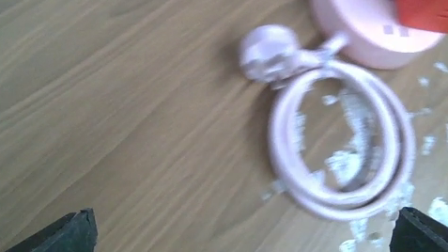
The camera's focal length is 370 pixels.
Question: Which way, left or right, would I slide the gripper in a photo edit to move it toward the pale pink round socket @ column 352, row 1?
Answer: right

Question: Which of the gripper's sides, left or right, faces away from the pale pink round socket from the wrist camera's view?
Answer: left

